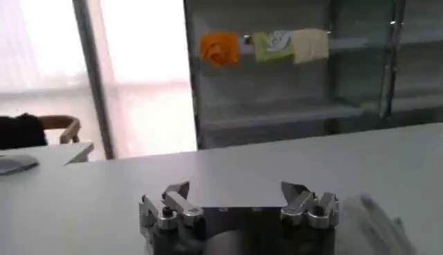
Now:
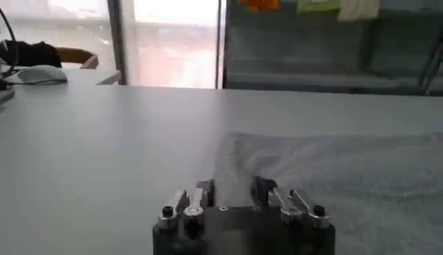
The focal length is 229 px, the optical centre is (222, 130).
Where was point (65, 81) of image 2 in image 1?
[35, 164]
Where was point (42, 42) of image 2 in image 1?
[25, 114]
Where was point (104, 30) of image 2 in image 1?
[84, 94]
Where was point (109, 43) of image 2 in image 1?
[90, 105]
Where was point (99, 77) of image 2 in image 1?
[68, 156]
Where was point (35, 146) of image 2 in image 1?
out of view
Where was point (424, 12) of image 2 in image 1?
[367, 48]
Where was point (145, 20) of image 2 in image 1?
[124, 81]
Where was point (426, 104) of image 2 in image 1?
[373, 139]
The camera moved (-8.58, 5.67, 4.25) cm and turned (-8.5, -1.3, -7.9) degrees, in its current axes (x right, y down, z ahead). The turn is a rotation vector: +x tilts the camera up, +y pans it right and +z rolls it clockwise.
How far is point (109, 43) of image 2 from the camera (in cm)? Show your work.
Same point in image 1: (90, 105)
Lens distortion: small
Corrected for the turn = (90, 105) rotated by (8.5, 1.3, 7.9) degrees = (100, 52)
Shift in x = 100 - 109 = -9 px, too small to triangulate
Depth ~ 160.3 cm
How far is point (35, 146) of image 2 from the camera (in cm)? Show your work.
Same point in image 1: out of view, so can't triangulate
Depth ~ 29.2 cm
